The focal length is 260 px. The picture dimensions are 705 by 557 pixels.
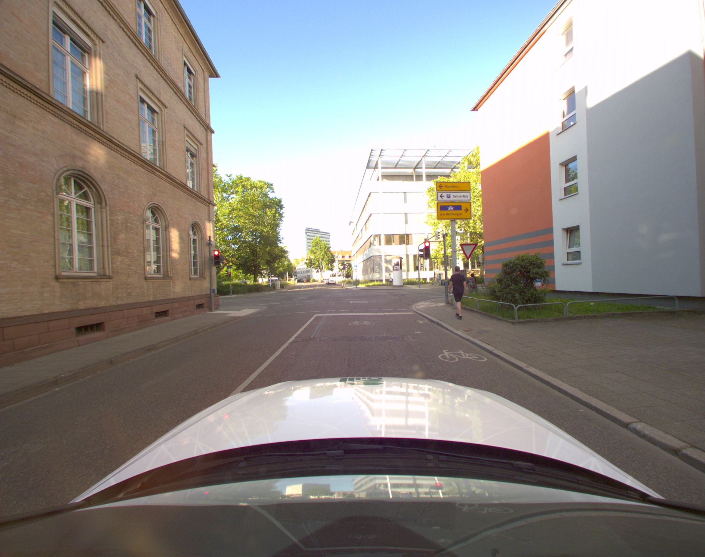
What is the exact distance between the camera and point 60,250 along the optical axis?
644cm

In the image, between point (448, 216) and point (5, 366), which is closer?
point (5, 366)

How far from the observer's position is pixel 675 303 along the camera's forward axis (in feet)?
24.9

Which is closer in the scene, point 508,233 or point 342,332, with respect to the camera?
point 342,332

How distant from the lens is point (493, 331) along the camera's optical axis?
685 centimetres

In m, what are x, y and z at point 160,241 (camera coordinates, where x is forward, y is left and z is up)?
(10.68, 7.96, 1.40)

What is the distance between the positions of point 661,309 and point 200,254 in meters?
18.0

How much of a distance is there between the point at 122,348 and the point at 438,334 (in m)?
8.02

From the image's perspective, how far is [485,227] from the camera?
55.6 ft

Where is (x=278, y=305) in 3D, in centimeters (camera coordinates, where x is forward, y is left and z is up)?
(1709, 514, -180)

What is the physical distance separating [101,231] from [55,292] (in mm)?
2231

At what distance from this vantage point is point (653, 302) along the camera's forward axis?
8.34 metres

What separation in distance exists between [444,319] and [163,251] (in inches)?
444

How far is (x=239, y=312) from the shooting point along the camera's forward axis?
13827 millimetres

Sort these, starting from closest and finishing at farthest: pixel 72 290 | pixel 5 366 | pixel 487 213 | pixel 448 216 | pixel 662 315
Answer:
pixel 5 366, pixel 72 290, pixel 662 315, pixel 448 216, pixel 487 213

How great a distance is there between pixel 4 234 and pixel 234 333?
517cm

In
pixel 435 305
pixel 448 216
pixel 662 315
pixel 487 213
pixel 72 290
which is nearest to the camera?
pixel 72 290

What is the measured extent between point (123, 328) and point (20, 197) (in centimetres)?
413

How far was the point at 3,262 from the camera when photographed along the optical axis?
210 inches

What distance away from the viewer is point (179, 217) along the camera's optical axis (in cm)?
1173

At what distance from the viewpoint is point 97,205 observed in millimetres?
7720

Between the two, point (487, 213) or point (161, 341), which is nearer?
point (161, 341)

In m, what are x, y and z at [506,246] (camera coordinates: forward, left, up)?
(15.00, -8.48, 1.71)
